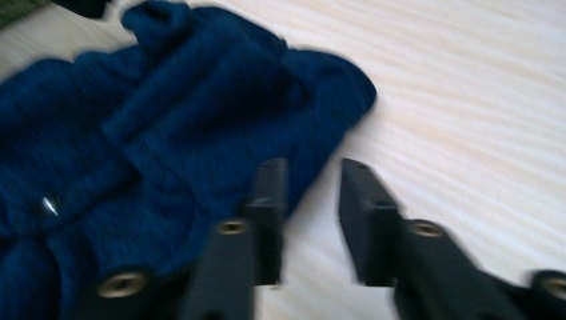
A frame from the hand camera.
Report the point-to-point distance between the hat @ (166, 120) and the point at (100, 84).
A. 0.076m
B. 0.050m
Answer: B.
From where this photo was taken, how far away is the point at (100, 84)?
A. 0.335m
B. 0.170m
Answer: B.
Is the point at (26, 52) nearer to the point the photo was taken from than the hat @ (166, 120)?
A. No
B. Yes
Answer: A.
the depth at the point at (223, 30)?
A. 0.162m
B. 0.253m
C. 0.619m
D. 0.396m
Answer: A.
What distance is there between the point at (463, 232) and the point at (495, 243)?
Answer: 0.015m
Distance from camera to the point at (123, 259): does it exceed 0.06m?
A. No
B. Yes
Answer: B.
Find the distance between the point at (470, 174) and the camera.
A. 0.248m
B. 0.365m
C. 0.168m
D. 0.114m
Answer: C.
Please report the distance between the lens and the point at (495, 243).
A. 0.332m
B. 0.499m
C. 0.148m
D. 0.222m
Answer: C.
